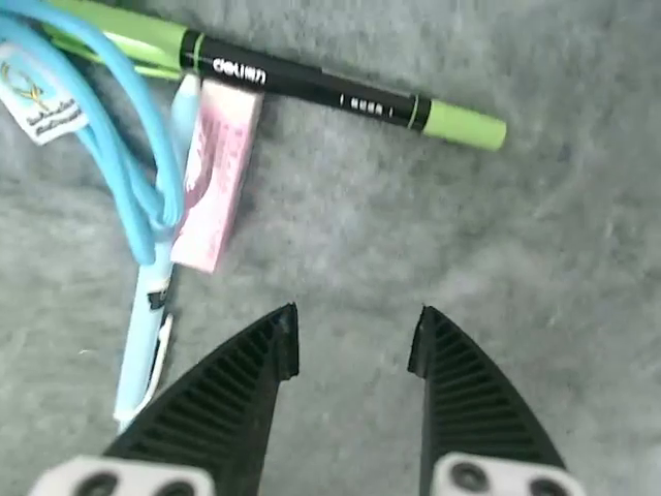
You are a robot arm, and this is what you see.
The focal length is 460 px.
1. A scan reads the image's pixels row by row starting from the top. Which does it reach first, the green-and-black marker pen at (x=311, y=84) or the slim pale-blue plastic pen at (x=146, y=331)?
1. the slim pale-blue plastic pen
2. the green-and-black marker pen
2. the green-and-black marker pen
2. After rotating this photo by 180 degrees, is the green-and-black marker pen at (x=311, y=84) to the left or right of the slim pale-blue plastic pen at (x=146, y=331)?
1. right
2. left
2. left
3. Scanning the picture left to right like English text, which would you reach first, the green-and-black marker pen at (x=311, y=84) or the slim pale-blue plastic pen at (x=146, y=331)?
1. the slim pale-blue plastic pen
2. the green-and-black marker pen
1. the slim pale-blue plastic pen
